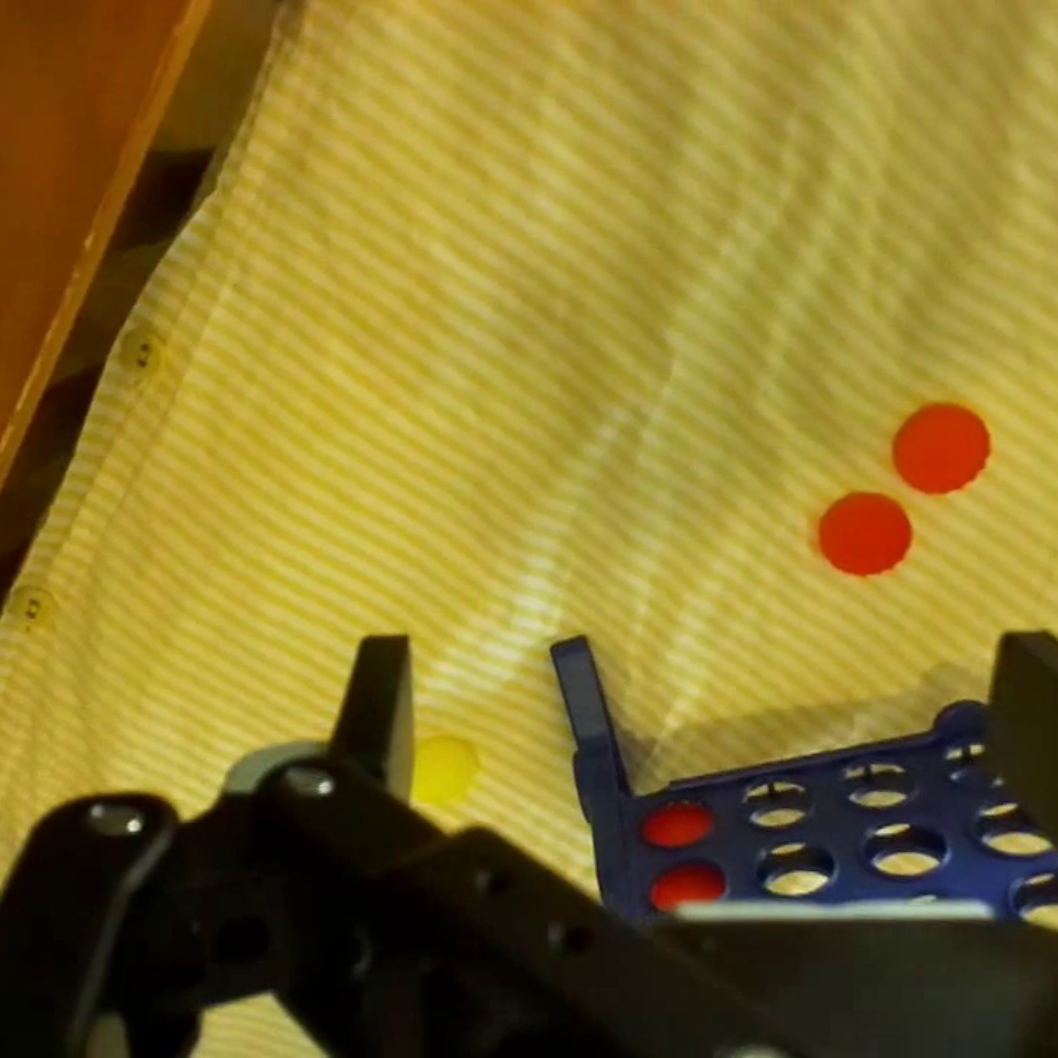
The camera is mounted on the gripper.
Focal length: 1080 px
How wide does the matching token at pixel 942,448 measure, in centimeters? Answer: roughly 3.4cm
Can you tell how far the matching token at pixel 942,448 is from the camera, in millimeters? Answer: roughly 375mm
